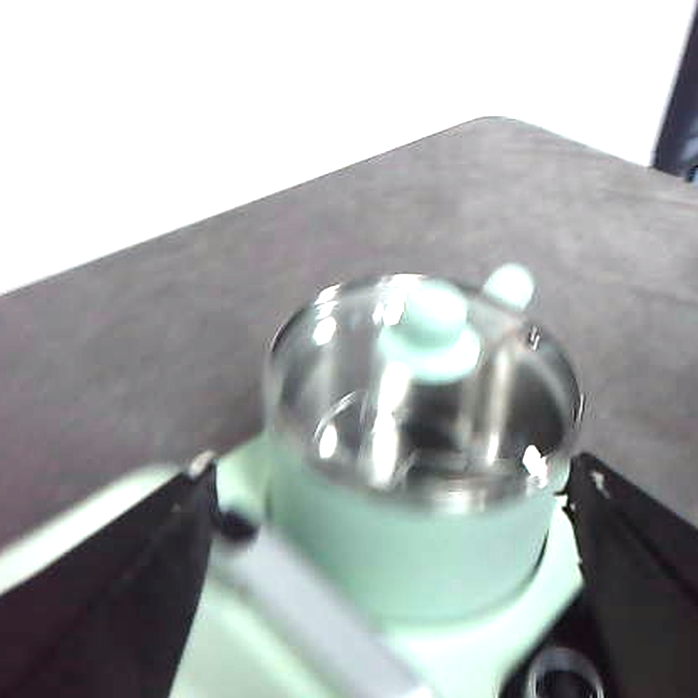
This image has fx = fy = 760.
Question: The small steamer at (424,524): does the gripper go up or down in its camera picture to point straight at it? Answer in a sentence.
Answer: To aim directly at the small steamer at (424,524), the end effector must shift, in its own camera frame, down.

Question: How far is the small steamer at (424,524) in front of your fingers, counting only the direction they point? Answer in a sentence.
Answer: The approach depth from the fingertips to the small steamer at (424,524) is about 160 mm.

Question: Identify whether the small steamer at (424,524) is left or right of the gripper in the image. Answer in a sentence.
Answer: From the hand's current position, the small steamer at (424,524) is to the right.

